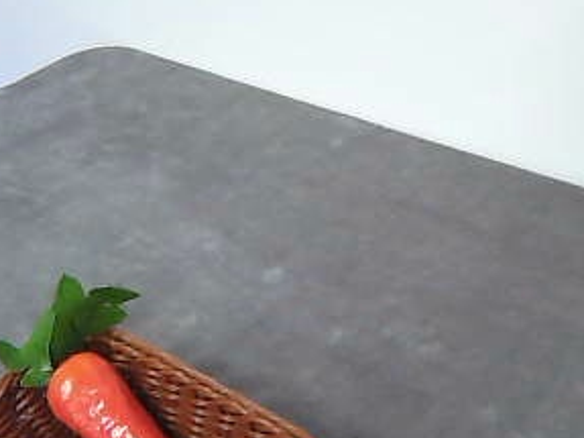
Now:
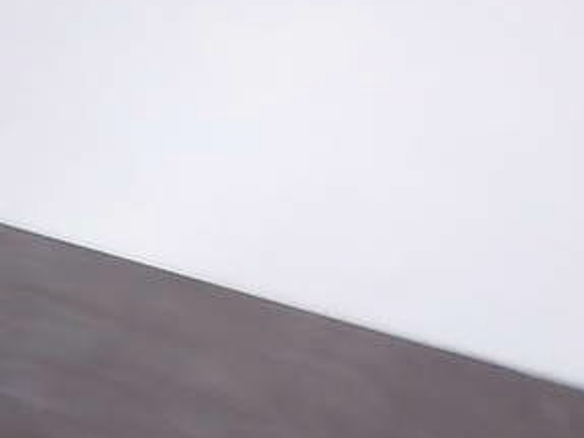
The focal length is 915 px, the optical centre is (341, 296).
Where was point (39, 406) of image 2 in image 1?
[422, 355]
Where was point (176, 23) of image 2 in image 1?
out of view
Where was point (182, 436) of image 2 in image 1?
[581, 404]
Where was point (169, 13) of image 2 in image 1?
out of view
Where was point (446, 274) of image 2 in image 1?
out of view
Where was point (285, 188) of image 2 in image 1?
out of view
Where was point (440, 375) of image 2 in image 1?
out of view
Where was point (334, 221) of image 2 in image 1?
out of view
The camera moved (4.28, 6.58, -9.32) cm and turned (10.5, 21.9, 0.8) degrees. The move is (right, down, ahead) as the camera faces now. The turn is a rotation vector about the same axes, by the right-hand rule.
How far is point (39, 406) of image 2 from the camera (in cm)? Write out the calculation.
Same point in image 1: (422, 355)
Lens distortion: small
Without the rotation = (422, 355) rotated by (-10.5, -21.9, -0.8) degrees = (62, 537)
Disparity in y = 537 - 406 = 131 px
Pixels from centre = 537 - 296 = 241 px
Depth = (focal length * move down - pixels from centre * move ahead) / disparity = (915 * 6.58 - 241 * (-9.32)) / 131 = (6020.7 - (-2246.12)) / 131 = 8266.82 / 131 = 63.1 cm
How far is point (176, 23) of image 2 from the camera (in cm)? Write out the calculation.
Same point in image 1: out of view, so can't triangulate
Depth ~ 72.1 cm
